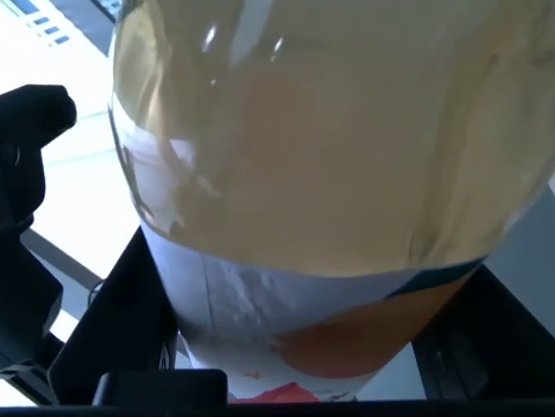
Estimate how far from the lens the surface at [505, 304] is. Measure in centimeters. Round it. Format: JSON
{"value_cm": 8}
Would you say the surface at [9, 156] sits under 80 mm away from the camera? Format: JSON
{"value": false}
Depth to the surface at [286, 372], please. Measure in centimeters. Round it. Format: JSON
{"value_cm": 9}
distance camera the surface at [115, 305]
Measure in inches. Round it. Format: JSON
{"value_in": 3}
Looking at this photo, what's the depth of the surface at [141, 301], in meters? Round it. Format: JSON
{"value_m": 0.08}
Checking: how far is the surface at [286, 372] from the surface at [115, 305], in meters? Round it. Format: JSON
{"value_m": 0.04}
